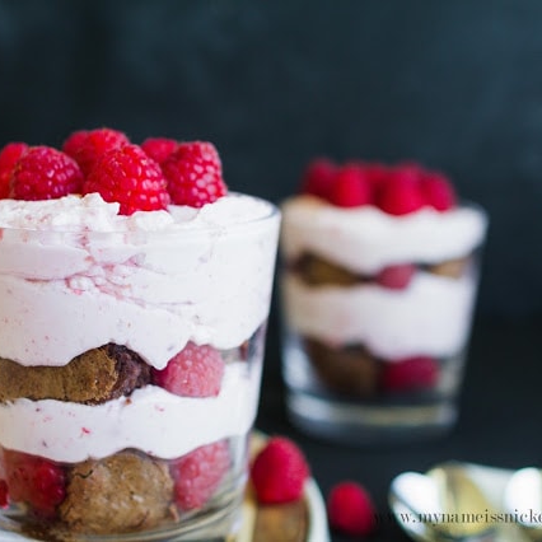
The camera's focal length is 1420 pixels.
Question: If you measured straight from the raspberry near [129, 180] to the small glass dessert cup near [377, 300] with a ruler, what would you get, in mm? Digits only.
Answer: 178

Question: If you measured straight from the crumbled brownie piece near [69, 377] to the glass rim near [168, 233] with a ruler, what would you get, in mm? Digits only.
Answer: 43

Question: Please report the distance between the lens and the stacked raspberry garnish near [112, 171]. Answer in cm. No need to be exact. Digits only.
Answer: 35

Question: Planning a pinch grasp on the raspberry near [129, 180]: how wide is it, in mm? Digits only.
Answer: 20

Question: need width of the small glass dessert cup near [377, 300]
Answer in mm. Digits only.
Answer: 70

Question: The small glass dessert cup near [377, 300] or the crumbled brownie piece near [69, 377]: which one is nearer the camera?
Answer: crumbled brownie piece

